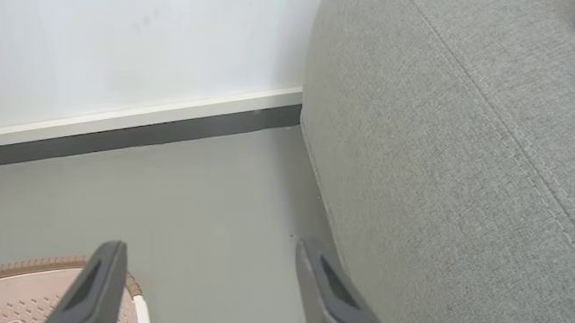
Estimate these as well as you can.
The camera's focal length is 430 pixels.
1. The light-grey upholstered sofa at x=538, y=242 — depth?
around 0.206 m
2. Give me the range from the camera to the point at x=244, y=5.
around 0.585 m
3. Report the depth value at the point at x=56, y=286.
around 0.384 m
